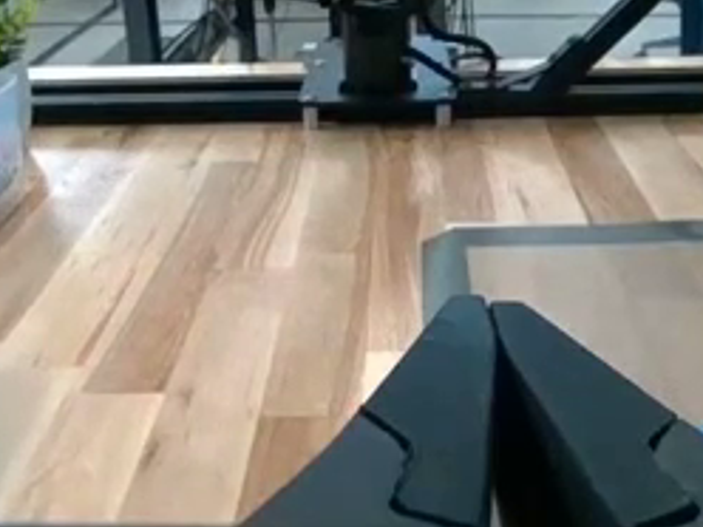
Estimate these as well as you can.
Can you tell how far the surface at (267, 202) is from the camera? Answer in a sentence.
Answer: From the viewpoint of this photo, the surface at (267, 202) is 24.6 in away.
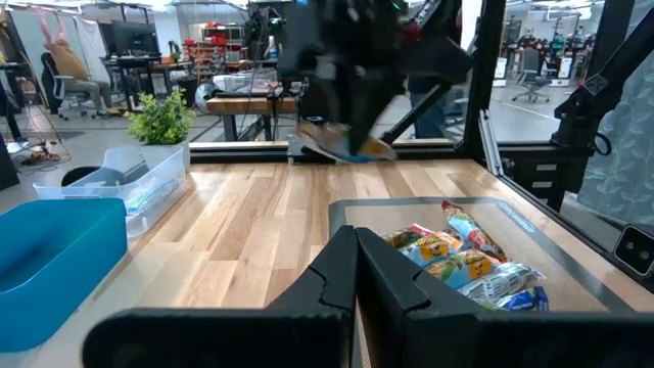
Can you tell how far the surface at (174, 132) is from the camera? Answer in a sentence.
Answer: From the viewpoint of this photo, the surface at (174, 132) is 24.3 in away.
